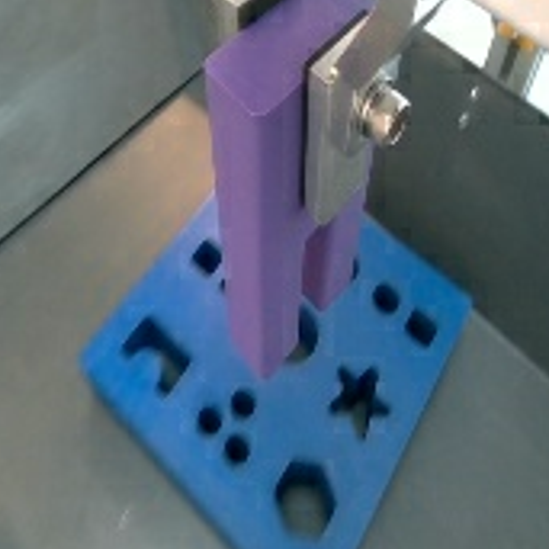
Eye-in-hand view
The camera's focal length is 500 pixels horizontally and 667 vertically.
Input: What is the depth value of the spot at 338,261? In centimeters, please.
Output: The depth is 18.9 cm.
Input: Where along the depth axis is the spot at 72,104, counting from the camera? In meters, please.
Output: It's 0.518 m away.
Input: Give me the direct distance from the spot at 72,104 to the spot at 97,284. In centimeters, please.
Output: Roughly 15.3 cm.
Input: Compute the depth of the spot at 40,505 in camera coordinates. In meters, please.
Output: It's about 0.394 m away.
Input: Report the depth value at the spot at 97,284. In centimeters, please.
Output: It's 47.5 cm away.
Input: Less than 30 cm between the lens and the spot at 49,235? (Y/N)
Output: N
